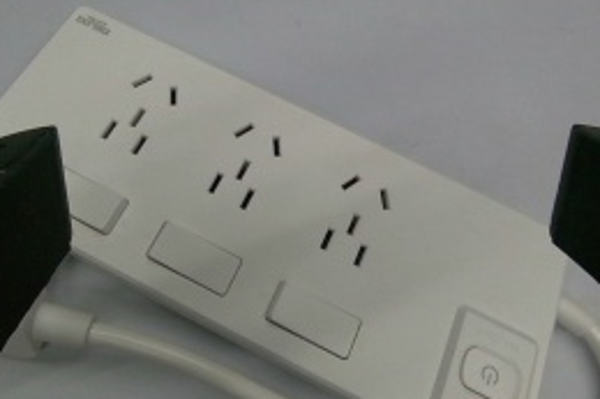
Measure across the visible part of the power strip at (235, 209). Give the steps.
True span ≈ 20.8 cm
Edges: (3, 97), (543, 358)
Span in pixels = sqrt((543 - 3)^2 + (358 - 97)^2) = 600 px
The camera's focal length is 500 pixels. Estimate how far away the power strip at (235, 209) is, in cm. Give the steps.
Distance from the camera = focal length * true span / span in pixels = 500 * 20.8 / 600 = 17.3 cm
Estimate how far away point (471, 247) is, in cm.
17.6
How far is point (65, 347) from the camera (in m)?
0.17
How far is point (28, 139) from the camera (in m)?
0.08
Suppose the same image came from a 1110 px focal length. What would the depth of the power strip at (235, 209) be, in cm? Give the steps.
Distance from the camera = focal length * true span / span in pixels = 1110 * 20.8 / 600 = 38.5 cm
